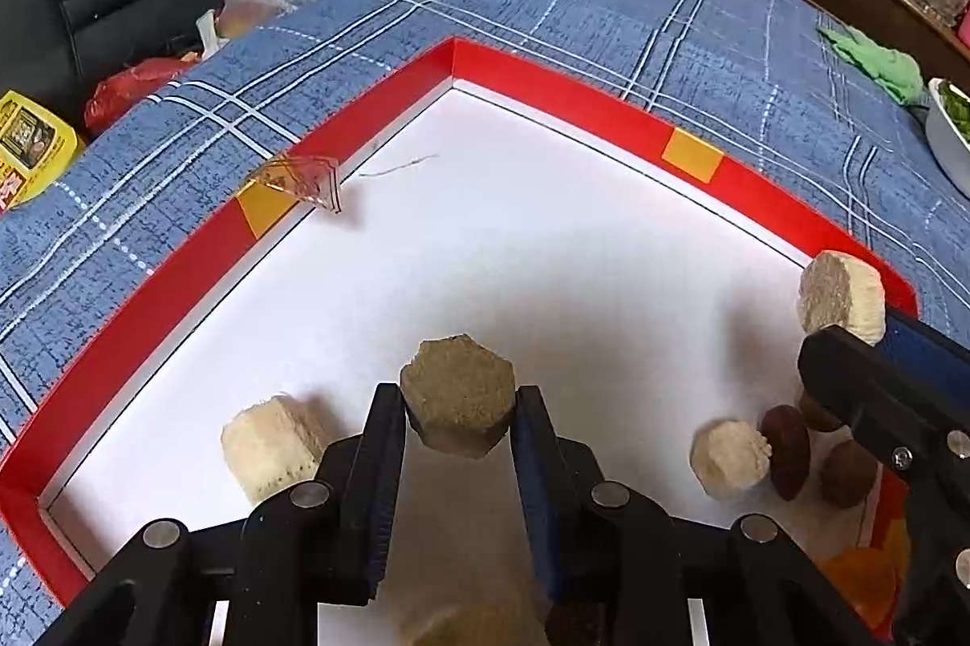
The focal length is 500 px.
Q1. Viewing this photo upside down, on which side of the pale block at (x=273, y=449) does the brown hexagonal block at (x=459, y=385) appear: right or left?
A1. left

Q2. Which would survive longer if the image were gradually cropped from the right: the brown hexagonal block at (x=459, y=385) or the pale block at (x=273, y=449)?
A2. the pale block

